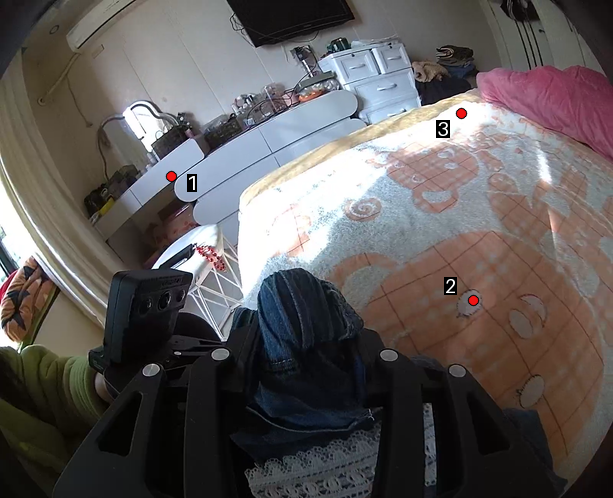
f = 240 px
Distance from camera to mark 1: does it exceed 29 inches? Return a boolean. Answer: true
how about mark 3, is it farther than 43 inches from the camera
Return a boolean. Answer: false
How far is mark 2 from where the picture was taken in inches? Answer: about 7.6 inches
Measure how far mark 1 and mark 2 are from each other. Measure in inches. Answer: about 55.2 inches
